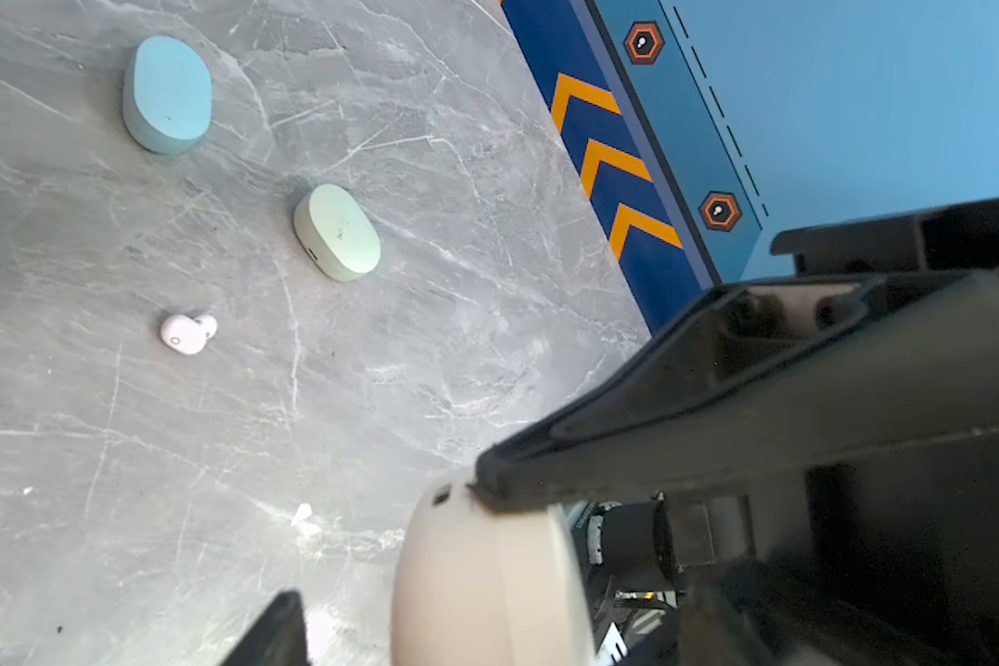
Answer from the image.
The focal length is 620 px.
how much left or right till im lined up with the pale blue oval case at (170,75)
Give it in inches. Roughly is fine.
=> About 7 in to the left, I think.
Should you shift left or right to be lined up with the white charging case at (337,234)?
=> Confirmed: left.
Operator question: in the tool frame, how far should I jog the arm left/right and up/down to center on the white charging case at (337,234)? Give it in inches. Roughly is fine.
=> To center the white charging case at (337,234) on the tool axis, the gripper moves 4 in to the left and 3 in down.
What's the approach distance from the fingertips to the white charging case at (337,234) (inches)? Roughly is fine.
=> The white charging case at (337,234) is 11 in ahead.
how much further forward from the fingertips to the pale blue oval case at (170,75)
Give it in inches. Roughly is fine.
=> Around 11 in forward.
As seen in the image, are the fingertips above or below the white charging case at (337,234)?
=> In the image, the fingertips are below the white charging case at (337,234).
